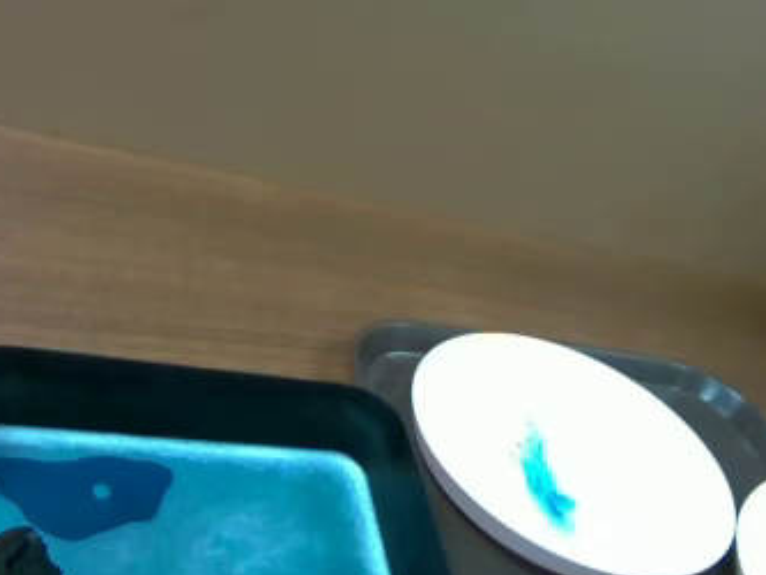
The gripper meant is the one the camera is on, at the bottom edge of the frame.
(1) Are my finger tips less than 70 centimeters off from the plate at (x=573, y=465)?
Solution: Yes.
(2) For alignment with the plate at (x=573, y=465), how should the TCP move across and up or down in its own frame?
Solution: 8.0 centimeters right, 18.9 centimeters down.
